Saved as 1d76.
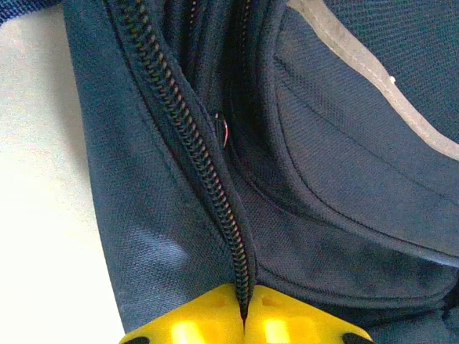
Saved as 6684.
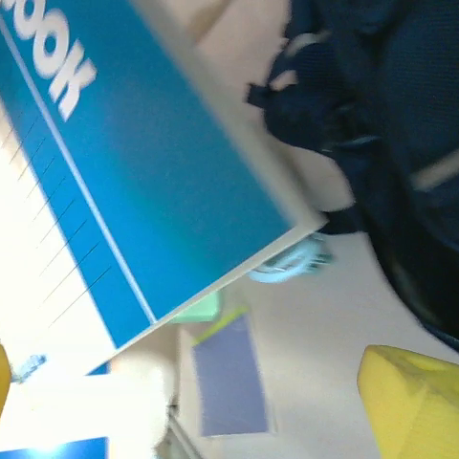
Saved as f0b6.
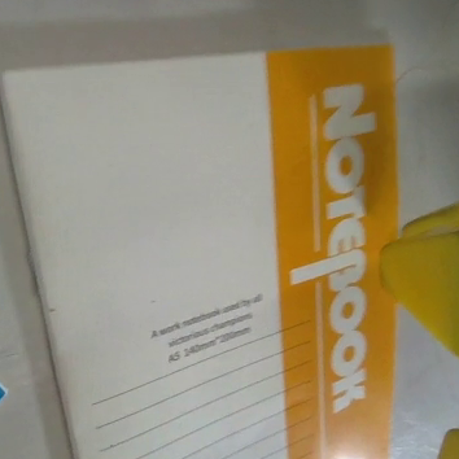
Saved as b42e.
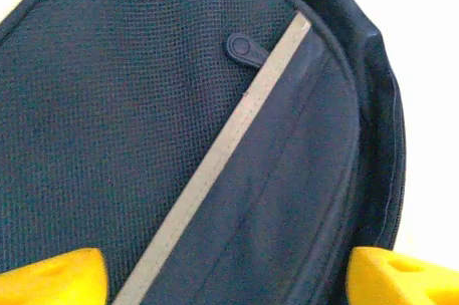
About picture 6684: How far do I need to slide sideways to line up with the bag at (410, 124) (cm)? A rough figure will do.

Right by 12 cm.

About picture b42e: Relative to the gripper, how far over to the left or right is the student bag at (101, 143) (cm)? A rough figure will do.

Left by 5 cm.

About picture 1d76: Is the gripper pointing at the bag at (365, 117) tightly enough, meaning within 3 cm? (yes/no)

No.

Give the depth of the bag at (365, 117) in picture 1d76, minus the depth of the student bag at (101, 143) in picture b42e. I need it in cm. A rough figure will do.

-5 cm.

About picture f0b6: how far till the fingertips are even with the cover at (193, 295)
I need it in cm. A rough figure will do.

7 cm.

